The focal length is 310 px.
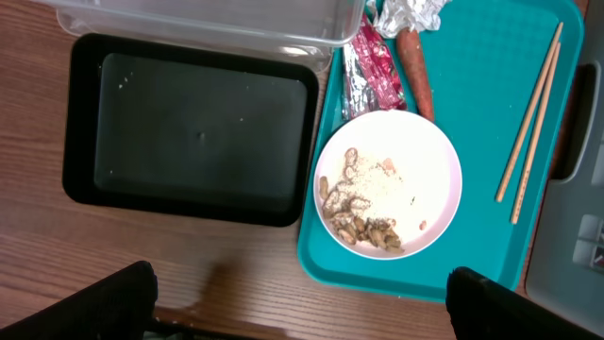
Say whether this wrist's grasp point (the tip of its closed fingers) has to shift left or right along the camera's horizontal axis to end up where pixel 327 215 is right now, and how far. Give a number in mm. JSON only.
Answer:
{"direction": "right", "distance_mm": 32}

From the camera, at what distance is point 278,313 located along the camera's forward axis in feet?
1.336

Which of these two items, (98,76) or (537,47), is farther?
(537,47)

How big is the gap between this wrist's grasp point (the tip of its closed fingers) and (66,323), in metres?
0.058

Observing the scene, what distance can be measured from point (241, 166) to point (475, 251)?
335 mm

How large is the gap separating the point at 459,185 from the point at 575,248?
0.155 meters

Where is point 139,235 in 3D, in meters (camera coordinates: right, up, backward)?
(-0.207, -0.082, -0.385)

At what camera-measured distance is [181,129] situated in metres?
0.376

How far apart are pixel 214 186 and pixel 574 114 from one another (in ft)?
1.577

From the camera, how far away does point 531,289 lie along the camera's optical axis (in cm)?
41.7

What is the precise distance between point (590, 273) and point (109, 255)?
57.7cm

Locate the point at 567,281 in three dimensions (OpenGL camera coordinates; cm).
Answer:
(32.3, -13.6, -37.1)

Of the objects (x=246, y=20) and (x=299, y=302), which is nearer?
(x=246, y=20)

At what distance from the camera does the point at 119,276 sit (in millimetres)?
79

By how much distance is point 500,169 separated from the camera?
0.405m

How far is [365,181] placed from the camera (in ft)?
1.264

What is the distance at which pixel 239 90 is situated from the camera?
374 millimetres

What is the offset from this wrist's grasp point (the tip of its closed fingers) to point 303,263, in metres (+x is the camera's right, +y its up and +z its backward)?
(0.001, -0.084, -0.294)

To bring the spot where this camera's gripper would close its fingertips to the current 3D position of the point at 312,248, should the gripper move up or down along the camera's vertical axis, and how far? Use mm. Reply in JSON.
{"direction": "down", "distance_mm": 68}

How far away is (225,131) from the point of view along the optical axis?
0.379 metres

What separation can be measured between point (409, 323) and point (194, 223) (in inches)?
12.60

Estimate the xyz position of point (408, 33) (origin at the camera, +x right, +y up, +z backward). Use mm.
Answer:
(122, 160, -355)

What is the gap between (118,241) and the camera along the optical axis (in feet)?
1.262

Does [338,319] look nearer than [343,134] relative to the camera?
No

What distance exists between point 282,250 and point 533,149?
357mm
